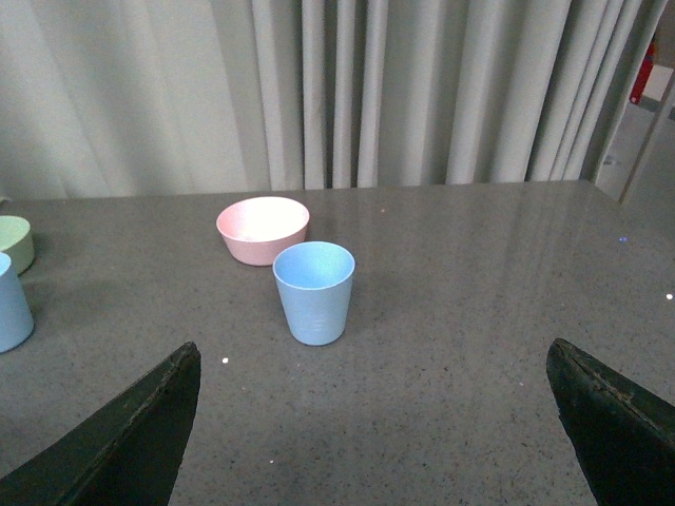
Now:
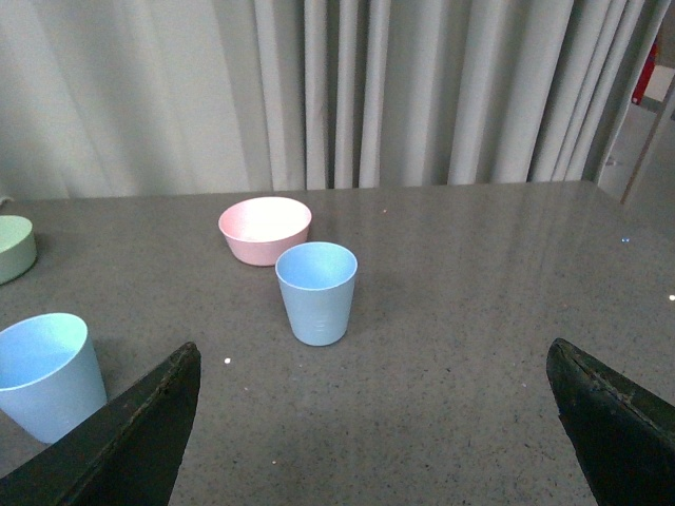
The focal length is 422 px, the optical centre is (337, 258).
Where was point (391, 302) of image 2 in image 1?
[389, 301]
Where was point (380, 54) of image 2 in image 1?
[377, 54]
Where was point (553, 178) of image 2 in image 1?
[551, 178]
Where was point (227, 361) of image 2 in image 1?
[225, 360]
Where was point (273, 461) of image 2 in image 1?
[271, 460]
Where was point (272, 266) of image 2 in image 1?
[270, 265]
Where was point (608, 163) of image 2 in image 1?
[606, 163]
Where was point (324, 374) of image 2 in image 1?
[321, 374]
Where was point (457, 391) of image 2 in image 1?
[454, 390]
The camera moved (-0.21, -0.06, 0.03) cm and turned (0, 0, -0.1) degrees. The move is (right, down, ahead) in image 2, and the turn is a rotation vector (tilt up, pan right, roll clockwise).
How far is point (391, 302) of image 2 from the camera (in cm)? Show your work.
Match in image 1: (389, 301)
Lens distortion: small
Corrected for the turn = (389, 301) rotated by (0, 0, 0.1) degrees = (389, 301)
Disparity in x = 389 − 391 = -2 px, too small to triangulate
Depth by eye ≈ 47.4 cm
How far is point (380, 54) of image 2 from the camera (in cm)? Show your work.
Match in image 1: (377, 54)
Lens distortion: small
Corrected for the turn = (377, 54) rotated by (0, 0, 0.1) degrees = (377, 54)
Disparity in x = 377 − 380 = -3 px, too small to triangulate
Depth by eye ≈ 59.7 cm
